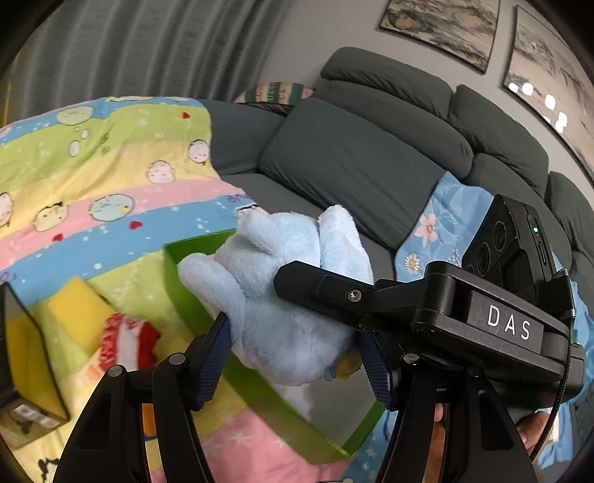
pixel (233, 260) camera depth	4.3 inches
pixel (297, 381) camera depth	4.1 inches
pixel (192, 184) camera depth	19.9 inches
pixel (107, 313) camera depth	7.0 inches
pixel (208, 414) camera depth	6.7 inches
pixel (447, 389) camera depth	2.3 inches
